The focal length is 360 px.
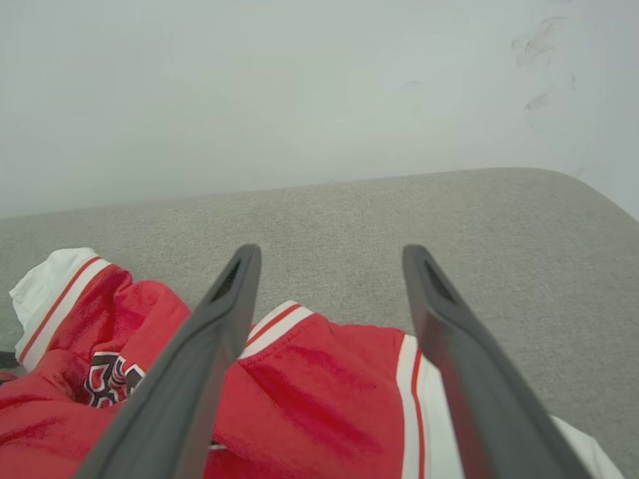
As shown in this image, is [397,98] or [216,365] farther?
[397,98]

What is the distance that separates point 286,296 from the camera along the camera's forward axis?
289mm

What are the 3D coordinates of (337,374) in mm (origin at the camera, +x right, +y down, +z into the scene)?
(10, 76, 201)

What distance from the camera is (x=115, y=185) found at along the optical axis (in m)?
0.62

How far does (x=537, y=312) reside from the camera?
0.26m

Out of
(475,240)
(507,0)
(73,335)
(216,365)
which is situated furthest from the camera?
(507,0)

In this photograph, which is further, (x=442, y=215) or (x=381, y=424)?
(x=442, y=215)

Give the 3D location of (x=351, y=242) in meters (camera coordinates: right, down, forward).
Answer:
(0.030, 0.002, 0.338)

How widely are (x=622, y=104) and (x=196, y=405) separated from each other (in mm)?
763

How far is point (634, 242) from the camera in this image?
31.8 centimetres

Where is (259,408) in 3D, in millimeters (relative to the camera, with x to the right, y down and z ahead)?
(-31, 87, 185)

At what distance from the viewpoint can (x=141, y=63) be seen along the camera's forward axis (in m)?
0.51

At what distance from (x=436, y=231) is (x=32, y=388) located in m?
0.32

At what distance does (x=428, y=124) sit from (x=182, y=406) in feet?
1.95

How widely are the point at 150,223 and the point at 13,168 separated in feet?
1.29

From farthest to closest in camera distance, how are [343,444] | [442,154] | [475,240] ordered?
[442,154]
[475,240]
[343,444]

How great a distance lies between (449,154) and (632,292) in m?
0.39

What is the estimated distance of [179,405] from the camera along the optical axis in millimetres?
63

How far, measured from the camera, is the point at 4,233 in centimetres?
43.7

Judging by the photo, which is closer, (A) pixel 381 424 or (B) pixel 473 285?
(A) pixel 381 424

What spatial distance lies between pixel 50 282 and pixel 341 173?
45.3 cm

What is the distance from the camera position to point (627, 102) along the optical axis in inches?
22.09

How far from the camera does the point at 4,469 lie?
0.17m
